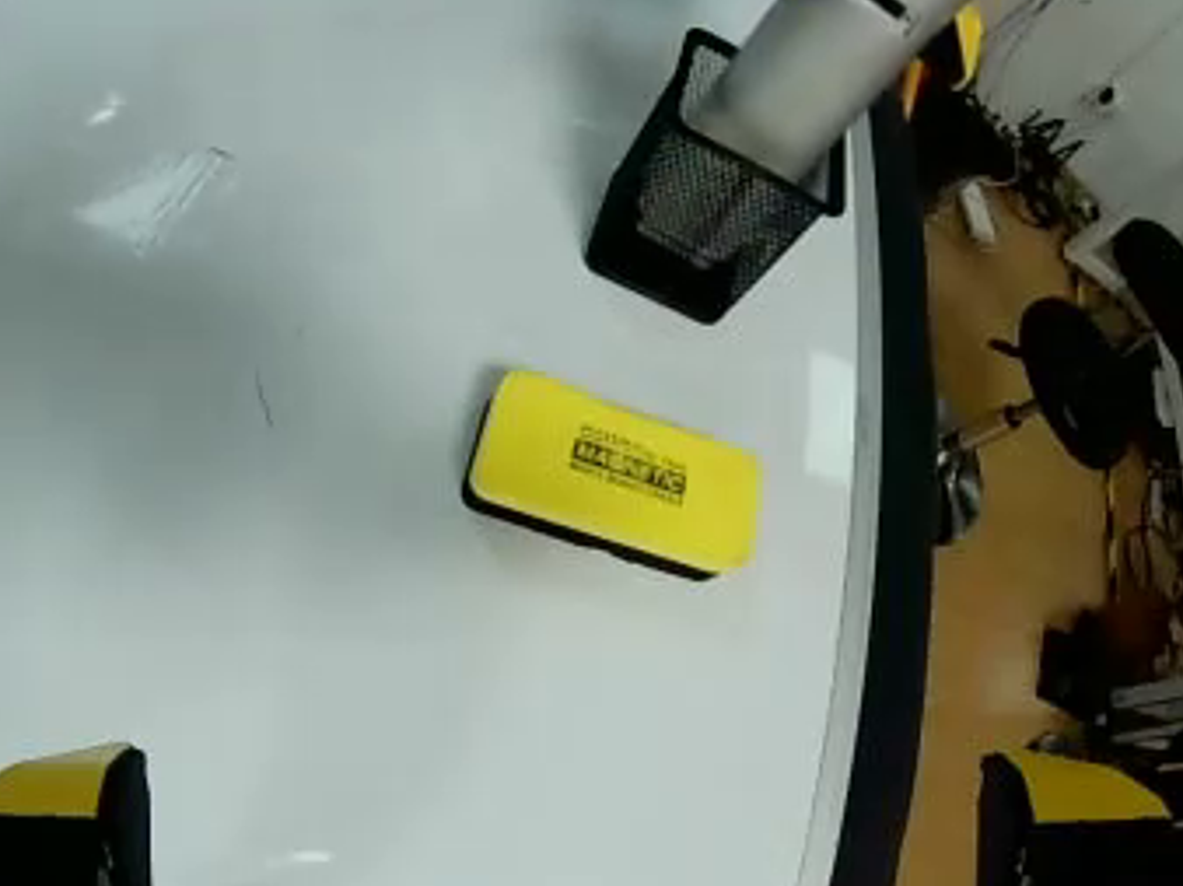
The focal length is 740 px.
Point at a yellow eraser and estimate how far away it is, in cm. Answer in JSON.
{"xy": [572, 464], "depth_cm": 26.7}
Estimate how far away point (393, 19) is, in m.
0.357
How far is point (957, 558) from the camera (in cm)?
142.2
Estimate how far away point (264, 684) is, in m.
0.226
